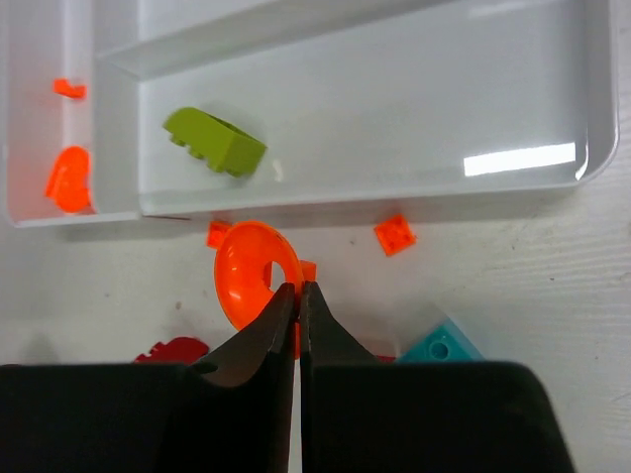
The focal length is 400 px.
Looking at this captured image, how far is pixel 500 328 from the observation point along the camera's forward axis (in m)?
0.180

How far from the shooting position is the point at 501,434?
0.098ft

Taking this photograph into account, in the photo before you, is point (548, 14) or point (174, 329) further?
point (174, 329)

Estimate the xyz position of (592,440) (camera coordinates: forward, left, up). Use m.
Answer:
(0.164, -0.116, -0.085)

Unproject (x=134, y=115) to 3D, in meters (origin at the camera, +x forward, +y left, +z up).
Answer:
(0.269, 0.123, 0.082)

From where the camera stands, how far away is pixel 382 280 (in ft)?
0.668

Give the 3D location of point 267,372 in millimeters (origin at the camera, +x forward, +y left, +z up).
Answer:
(71, 9, -24)

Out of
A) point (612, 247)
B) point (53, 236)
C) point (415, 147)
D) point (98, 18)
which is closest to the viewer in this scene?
point (612, 247)

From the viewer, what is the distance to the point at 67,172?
0.929ft

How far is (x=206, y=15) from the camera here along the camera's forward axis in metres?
0.251

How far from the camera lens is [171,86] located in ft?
0.862

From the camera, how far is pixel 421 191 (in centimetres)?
19.4

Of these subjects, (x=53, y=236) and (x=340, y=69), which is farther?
(x=53, y=236)

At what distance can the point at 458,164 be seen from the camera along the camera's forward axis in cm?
18.8

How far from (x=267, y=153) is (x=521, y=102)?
132 mm

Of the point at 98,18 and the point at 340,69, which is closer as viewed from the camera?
the point at 340,69

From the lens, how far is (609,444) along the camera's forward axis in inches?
6.37

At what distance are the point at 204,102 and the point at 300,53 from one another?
0.070m

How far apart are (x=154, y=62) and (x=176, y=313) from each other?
16.3 cm

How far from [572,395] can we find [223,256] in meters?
0.159

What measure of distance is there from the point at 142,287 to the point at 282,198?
126 millimetres

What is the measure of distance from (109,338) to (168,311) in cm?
6.3

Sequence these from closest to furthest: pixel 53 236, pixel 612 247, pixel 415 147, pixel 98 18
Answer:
pixel 612 247 → pixel 415 147 → pixel 98 18 → pixel 53 236
